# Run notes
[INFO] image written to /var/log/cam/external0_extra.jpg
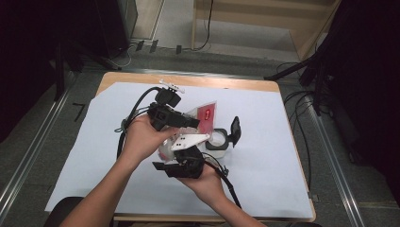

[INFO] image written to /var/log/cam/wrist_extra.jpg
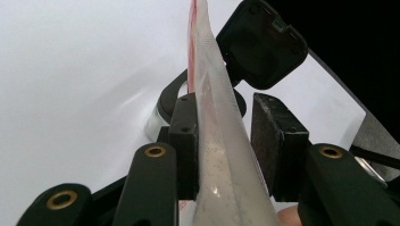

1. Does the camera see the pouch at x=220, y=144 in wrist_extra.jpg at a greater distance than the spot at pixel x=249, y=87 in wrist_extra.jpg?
Nope
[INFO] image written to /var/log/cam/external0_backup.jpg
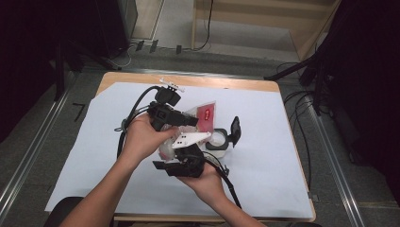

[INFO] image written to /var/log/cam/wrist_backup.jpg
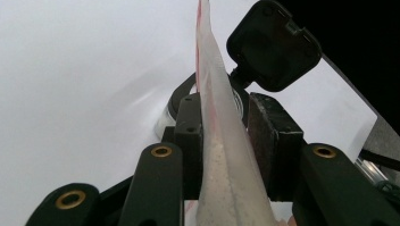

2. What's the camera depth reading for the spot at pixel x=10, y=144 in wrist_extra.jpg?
Roughly 233 mm
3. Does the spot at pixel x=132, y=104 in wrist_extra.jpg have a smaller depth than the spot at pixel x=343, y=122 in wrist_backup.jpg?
Yep
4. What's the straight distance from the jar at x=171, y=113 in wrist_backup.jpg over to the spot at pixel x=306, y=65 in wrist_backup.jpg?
Roughly 125 mm
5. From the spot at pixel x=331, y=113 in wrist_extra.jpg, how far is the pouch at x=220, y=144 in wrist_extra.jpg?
Roughly 396 mm
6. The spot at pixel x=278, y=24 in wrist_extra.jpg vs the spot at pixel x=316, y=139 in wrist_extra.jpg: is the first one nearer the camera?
Yep
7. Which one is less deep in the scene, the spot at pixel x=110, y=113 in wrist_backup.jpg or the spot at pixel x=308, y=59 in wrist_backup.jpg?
The spot at pixel x=308, y=59 in wrist_backup.jpg
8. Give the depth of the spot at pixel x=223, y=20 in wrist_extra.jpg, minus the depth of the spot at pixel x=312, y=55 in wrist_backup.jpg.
202 mm
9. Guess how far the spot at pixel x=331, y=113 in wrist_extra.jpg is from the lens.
Roughly 415 mm
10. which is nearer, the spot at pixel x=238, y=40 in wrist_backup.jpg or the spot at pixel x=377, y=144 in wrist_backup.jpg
The spot at pixel x=238, y=40 in wrist_backup.jpg
